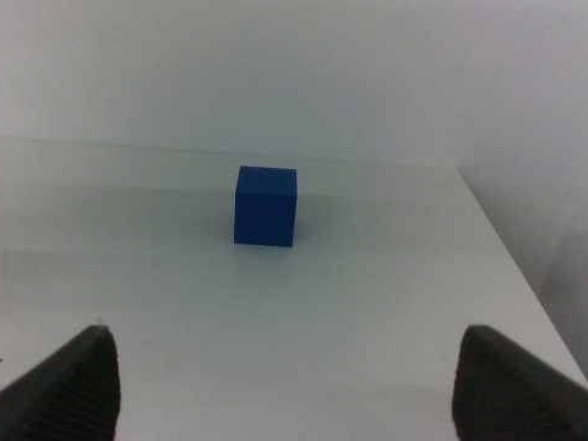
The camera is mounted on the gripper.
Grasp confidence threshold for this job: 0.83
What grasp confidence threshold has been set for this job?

The grasp confidence threshold is set to 0.83.

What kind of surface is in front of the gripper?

A plain, whitish flat surface

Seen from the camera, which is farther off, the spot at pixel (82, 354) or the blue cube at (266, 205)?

the blue cube at (266, 205)

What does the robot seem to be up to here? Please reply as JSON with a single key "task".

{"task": "approaching a blue cube, likely to pick it up"}

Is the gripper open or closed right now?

Open

